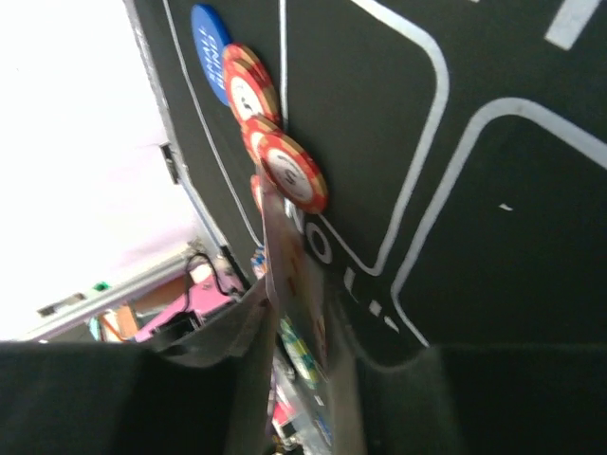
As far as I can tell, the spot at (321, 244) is 179 millimetres from the camera.
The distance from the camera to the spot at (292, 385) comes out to 512 millimetres.
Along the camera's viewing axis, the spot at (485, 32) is 65 millimetres out.
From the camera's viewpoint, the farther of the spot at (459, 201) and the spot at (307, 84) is the spot at (307, 84).
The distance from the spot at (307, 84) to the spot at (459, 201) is 67 millimetres.
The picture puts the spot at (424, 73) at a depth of 80 millimetres.
